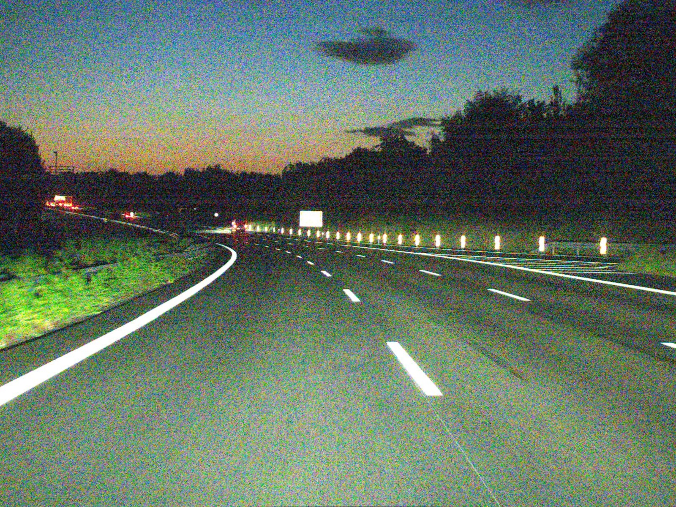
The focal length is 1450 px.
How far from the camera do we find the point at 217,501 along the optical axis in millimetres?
8138

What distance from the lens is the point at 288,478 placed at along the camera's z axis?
28.9 ft

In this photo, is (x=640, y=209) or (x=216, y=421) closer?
(x=216, y=421)

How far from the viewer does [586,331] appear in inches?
861

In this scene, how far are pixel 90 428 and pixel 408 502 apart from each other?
3.71 m

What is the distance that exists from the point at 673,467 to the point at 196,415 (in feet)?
13.7

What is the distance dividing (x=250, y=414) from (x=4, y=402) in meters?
2.34

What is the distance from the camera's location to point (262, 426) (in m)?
11.2

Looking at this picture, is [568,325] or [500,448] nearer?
[500,448]

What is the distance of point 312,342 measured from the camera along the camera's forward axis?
19.4 metres

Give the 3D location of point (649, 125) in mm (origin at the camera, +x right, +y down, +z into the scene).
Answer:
(16720, -6844, 77672)

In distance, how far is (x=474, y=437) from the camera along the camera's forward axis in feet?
35.1

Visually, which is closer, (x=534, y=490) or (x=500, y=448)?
(x=534, y=490)

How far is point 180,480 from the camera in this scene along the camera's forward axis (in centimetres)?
876

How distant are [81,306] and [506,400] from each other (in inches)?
539

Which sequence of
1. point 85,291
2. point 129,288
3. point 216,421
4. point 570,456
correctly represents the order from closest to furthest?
point 570,456 → point 216,421 → point 85,291 → point 129,288

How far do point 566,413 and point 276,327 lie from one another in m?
10.9

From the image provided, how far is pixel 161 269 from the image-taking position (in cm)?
4291

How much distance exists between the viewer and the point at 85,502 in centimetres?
811

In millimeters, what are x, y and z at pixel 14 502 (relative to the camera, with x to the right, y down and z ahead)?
(-1822, 1393, 8158)

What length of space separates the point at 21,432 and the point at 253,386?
142 inches

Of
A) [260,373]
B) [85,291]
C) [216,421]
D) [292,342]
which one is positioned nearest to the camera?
[216,421]

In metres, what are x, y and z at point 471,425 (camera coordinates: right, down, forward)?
(1.06, 1.35, 11.45)
